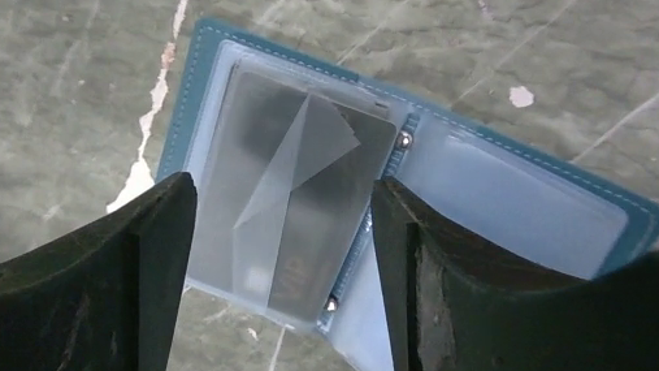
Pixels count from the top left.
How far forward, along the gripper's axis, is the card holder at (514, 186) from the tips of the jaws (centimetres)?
0.9 centimetres
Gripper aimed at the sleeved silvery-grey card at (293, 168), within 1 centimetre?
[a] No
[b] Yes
a
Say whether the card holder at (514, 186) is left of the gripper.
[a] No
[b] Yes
a
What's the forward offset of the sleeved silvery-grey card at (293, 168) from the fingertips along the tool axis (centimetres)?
1.8 centimetres
